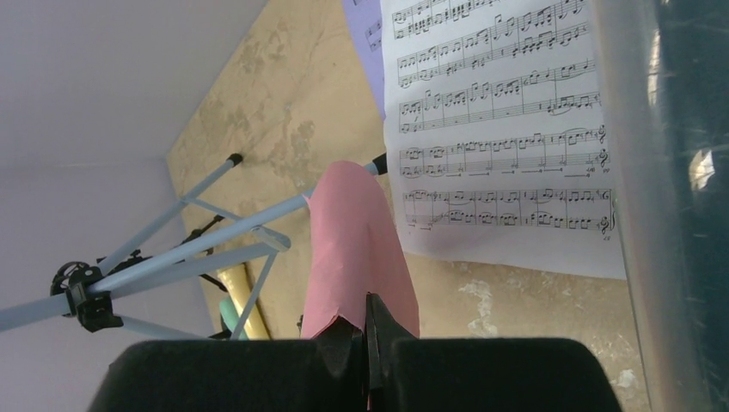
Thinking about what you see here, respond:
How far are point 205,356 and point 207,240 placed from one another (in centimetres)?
34.4

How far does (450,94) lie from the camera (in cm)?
32.0

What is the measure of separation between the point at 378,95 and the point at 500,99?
0.438 ft

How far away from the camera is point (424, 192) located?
346mm

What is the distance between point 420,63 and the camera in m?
0.336

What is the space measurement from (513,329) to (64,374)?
86.7 cm

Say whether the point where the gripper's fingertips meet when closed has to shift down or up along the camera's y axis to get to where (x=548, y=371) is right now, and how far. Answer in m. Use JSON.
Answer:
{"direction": "up", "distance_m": 0.022}

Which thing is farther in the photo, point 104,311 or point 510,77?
point 104,311

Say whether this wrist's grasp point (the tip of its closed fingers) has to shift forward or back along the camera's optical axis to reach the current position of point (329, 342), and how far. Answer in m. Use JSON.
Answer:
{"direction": "back", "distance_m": 0.058}

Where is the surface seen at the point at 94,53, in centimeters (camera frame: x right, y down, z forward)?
(-37.5, -21.3, 50.0)

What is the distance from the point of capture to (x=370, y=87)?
0.388 m

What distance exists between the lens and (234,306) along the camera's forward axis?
27.53 inches

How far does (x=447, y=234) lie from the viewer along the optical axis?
0.336 m

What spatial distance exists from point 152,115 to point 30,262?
390 mm

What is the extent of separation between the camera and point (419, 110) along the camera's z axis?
34.4 cm

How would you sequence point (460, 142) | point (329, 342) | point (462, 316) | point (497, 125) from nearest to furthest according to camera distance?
point (329, 342) < point (497, 125) < point (460, 142) < point (462, 316)

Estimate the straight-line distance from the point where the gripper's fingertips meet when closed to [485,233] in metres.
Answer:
0.196

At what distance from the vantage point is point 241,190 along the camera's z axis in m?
0.651

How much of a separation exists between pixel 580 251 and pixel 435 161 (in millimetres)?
138

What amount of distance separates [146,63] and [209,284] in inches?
19.72

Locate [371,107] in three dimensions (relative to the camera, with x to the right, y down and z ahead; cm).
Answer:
(0.1, -10.9, 39.5)

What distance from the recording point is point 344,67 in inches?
16.29

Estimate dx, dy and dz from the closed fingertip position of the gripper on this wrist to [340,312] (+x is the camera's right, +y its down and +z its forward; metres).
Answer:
(-0.007, -0.004, -0.031)

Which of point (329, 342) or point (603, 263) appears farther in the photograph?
point (603, 263)

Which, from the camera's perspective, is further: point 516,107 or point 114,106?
point 114,106

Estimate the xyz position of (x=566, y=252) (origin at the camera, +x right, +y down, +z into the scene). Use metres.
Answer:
(0.144, 0.031, 0.275)

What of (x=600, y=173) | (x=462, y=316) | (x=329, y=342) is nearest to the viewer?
(x=329, y=342)
